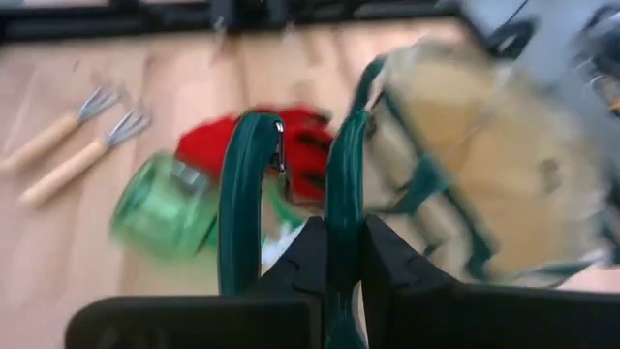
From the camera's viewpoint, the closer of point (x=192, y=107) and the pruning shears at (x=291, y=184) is the pruning shears at (x=291, y=184).
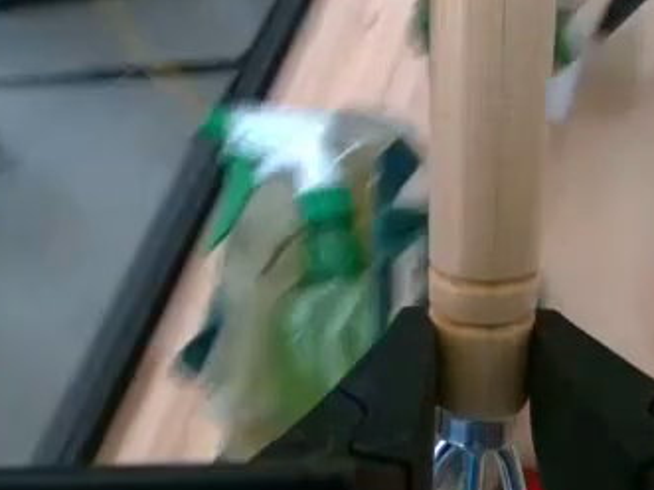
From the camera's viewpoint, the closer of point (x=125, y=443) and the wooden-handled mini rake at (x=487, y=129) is the wooden-handled mini rake at (x=487, y=129).
